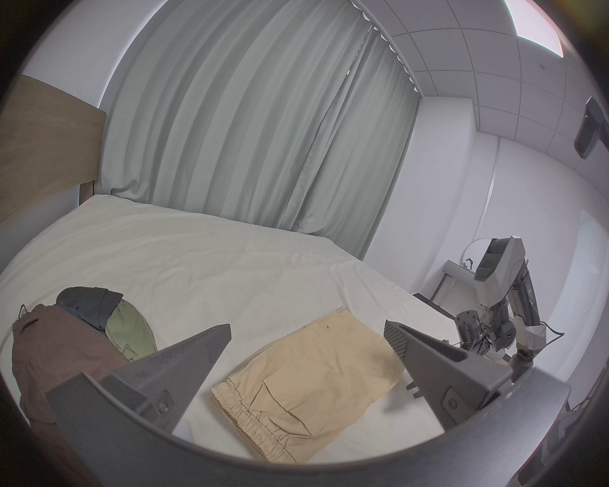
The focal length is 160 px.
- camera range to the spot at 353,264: 122 centimetres
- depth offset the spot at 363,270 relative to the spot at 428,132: -51 centimetres
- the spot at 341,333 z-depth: 42 centimetres
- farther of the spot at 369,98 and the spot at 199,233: the spot at 369,98
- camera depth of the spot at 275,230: 129 centimetres
